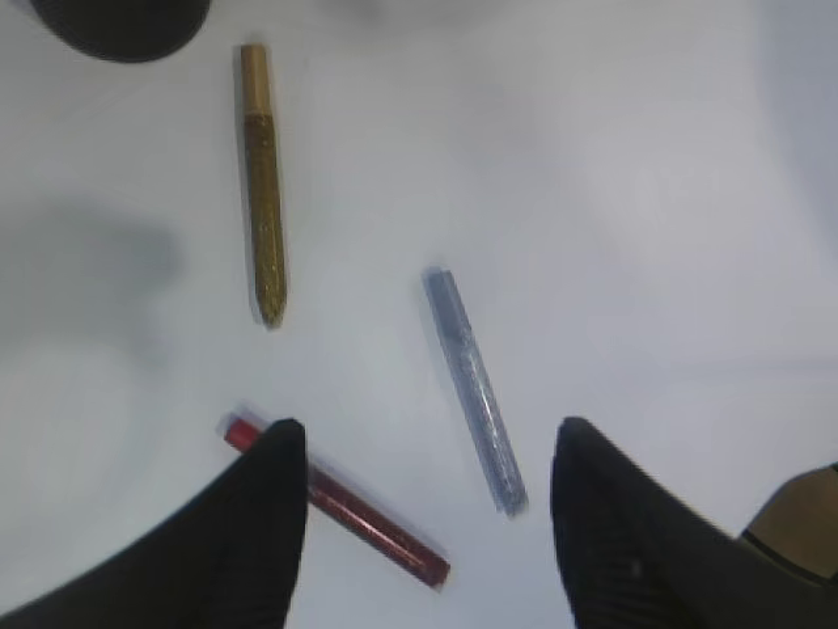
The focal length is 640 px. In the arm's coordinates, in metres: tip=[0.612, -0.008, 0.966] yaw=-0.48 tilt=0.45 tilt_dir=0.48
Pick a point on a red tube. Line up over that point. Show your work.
Red tube: at (337, 501)
Where the gripper would land: (315, 355)
Error right in the image ≈ 0.010 m
Error up in the image ≈ -0.069 m
Image right, in the arm's axes = (cos(yaw), sin(yaw)) = (cos(-0.48), sin(-0.48)) = (0.887, -0.462)
Image up, in the arm's axes = (-sin(yaw), cos(yaw)) = (0.462, 0.887)
Move = error right × image right + error up × image up = 0.010 × (0.887, -0.462) + (-0.069) × (0.462, 0.887) = (-0.023, -0.066) m
Goal = tip + move = (0.612, -0.008) + (-0.023, -0.066) = (0.589, -0.074) m
Distance to move = √((-0.023)² + (-0.066)²) = 0.070 m
Lined up to begin with (within 0.02 m)? 0.070 ≥ 0.02, so no
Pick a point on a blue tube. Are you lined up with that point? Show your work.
Blue tube: at (472, 388)
Where the gripper would land: (315, 355)
Error right in the image ≈ 0.080 m
Error up in the image ≈ -0.018 m
Image right, in the arm's axes = (cos(yaw), sin(yaw)) = (cos(-0.48), sin(-0.48)) = (0.887, -0.462)
Image up, in the arm's axes = (-sin(yaw), cos(yaw)) = (0.462, 0.887)
Move = error right × image right + error up × image up = 0.080 × (0.887, -0.462) + (-0.018) × (0.462, 0.887) = (0.063, -0.053) m
Goal = tip + move = (0.612, -0.008) + (0.063, -0.053) = (0.675, -0.061) m
Distance to move = √(0.063² + (-0.053)²) = 0.082 m
Lined up (within 0.02 m)? 0.082 ≥ 0.02, so no
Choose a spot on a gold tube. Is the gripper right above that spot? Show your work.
Gold tube: at (262, 184)
Where the gripper would land: (315, 355)
Error right in the image ≈ -0.026 m
Error up in the image ≈ 0.081 m
Image right, in the arm's axes = (cos(yaw), sin(yaw)) = (cos(-0.48), sin(-0.48)) = (0.887, -0.462)
Image up, in the arm's axes = (-sin(yaw), cos(yaw)) = (0.462, 0.887)
Move = error right × image right + error up × image up = -0.026 × (0.887, -0.462) + 0.081 × (0.462, 0.887) = (0.014, 0.084) m
Goal = tip + move = (0.612, -0.008) + (0.014, 0.084) = (0.626, 0.076) m
Distance to move = √(0.014² + 0.084²) = 0.085 m
Lined up (within 0.02 m)? 0.085 ≥ 0.02, so no
